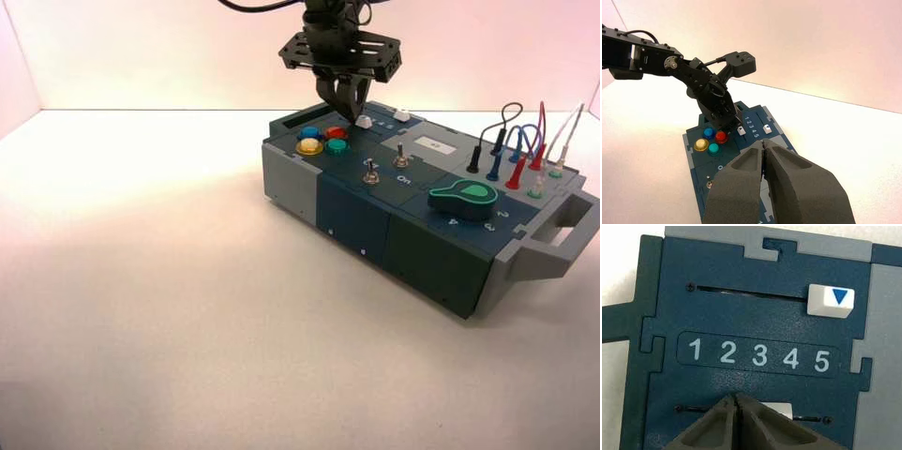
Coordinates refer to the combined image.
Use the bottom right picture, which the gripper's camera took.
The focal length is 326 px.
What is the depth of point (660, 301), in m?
0.15
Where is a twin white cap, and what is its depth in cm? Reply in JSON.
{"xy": [830, 300], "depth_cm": 13.7}
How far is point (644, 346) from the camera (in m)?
0.14
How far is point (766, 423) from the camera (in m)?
0.11
